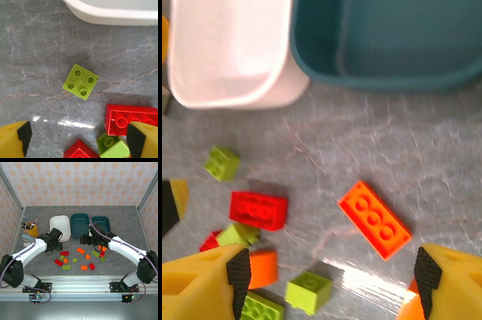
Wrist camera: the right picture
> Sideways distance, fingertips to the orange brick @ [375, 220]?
Right by 3.8 centimeters
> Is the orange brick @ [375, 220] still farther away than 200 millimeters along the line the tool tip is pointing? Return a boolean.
False
